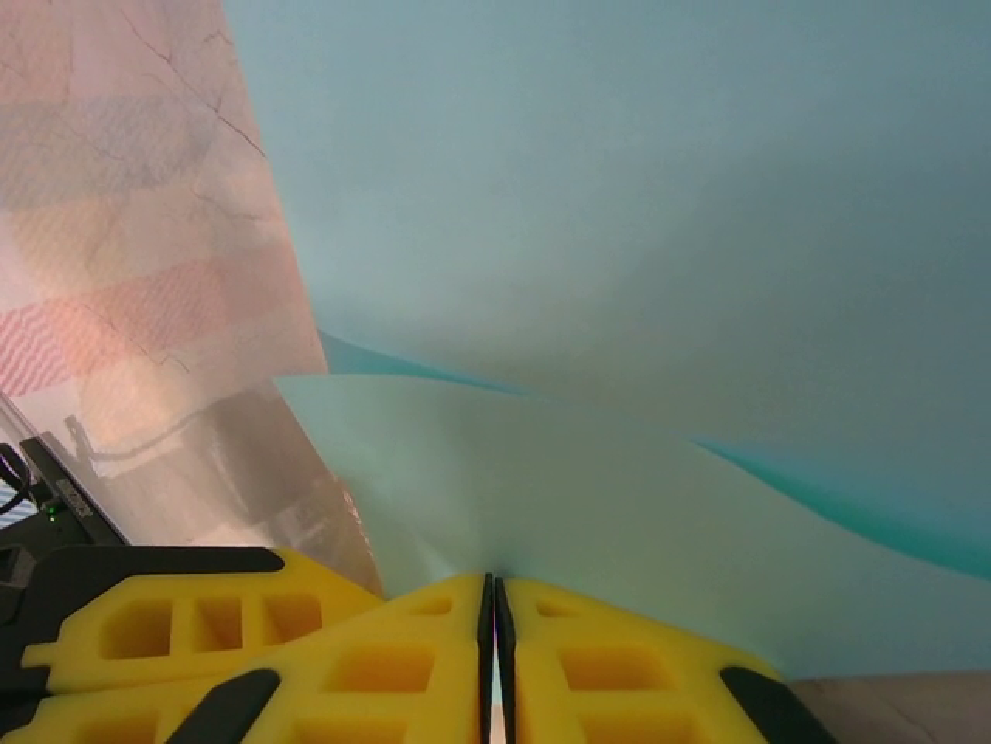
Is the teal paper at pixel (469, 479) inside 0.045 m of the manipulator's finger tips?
yes
